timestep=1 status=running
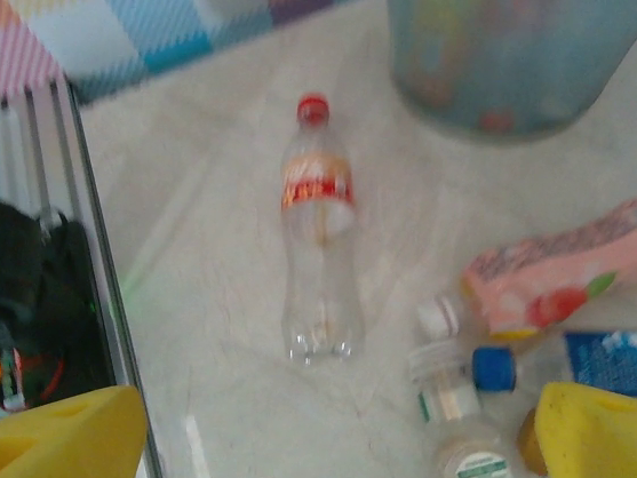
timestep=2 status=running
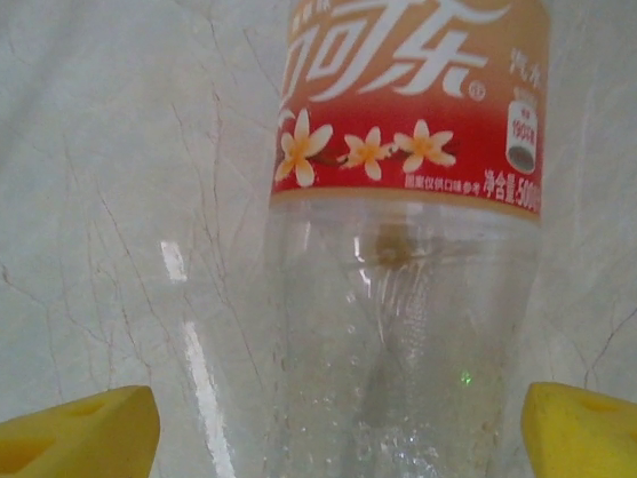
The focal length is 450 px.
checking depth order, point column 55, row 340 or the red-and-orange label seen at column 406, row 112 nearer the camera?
The red-and-orange label seen at column 406, row 112.
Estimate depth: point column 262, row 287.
About 14.2cm.
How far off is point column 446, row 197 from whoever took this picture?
About 7.7cm.
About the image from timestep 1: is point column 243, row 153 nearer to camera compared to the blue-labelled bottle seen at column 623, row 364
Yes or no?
No.
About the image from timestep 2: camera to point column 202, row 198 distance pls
About 14.7cm.
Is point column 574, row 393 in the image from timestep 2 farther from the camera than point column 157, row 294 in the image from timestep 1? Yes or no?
No.
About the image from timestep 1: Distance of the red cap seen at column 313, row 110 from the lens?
About 41.9cm.
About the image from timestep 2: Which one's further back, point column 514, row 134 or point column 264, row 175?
Point column 264, row 175.
